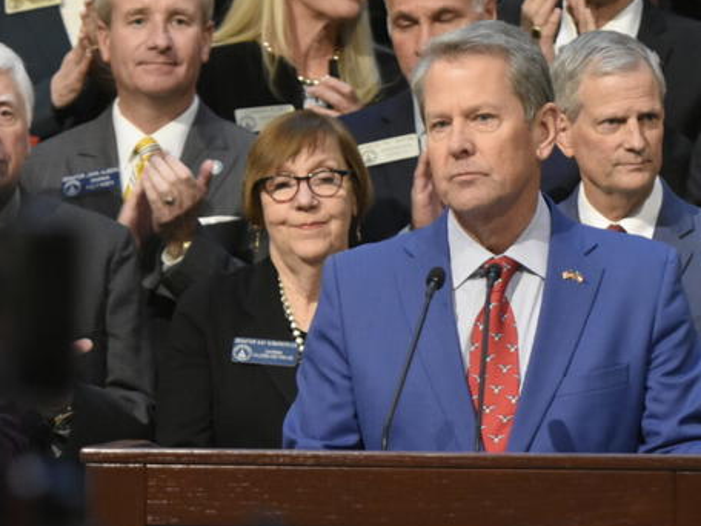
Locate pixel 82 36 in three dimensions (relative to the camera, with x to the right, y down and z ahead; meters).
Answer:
(-0.67, -0.57, 11.68)

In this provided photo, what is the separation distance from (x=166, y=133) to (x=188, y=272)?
1041 mm

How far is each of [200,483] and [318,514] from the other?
185 mm

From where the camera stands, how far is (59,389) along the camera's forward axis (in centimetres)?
234

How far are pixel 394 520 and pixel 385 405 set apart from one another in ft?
3.44

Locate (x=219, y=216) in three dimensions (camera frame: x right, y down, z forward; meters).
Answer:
(-0.30, -0.11, 10.68)

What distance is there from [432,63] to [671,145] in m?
2.98

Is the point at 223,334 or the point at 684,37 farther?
the point at 684,37

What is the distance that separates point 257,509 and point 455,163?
4.99 ft

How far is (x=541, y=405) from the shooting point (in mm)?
7531

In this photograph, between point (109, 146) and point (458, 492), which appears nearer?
point (458, 492)

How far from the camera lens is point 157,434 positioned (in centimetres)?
926

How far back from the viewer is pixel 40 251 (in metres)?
2.32

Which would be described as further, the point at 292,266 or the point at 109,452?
the point at 292,266

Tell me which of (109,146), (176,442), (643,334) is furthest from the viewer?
(109,146)

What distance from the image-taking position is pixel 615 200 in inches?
386

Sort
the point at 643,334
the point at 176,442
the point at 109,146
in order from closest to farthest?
the point at 643,334 → the point at 176,442 → the point at 109,146

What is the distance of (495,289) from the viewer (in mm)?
7766

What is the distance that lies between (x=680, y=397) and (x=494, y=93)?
716 mm

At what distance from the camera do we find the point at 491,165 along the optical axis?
791 cm

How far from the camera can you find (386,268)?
306 inches

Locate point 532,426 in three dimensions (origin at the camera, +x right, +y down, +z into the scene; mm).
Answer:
(293, 264, 7512)

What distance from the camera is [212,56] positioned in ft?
38.9
